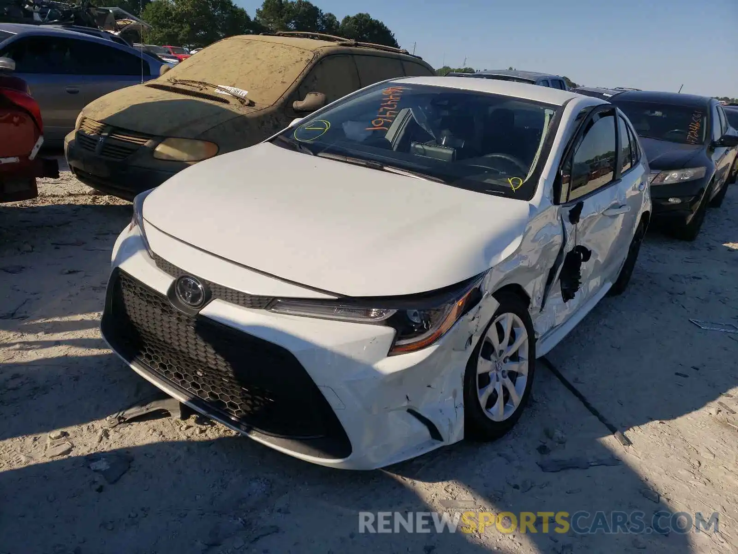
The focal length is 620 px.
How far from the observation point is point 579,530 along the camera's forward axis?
2.53m

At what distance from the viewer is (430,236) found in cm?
262

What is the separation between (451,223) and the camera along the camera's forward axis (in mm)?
2744

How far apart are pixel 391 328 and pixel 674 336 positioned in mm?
3143

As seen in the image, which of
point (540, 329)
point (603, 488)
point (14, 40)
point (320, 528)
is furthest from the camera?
point (14, 40)

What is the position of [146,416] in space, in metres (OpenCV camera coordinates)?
(-1.03, 0.64, 2.84)

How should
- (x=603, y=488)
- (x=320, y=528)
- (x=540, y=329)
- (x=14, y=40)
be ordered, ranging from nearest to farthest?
(x=320, y=528) → (x=603, y=488) → (x=540, y=329) → (x=14, y=40)

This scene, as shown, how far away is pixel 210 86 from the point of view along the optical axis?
19.0 feet

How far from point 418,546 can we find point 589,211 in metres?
2.21

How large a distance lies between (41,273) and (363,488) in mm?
2943

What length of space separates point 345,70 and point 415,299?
4423mm

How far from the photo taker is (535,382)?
362 cm

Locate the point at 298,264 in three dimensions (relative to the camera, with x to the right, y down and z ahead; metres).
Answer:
(-0.28, -0.05, 2.39)

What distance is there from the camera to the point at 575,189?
3445mm

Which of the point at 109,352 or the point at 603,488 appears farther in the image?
the point at 109,352

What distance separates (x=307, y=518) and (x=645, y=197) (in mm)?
3904

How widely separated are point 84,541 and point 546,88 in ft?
11.9

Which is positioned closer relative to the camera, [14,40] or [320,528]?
[320,528]

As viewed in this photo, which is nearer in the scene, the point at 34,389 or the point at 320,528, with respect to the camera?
the point at 320,528

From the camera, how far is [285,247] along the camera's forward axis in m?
2.48

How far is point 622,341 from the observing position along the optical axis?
4.37 m

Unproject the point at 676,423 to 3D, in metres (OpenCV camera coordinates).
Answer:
(1.70, 0.81, 3.39)

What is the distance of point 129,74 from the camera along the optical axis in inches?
329
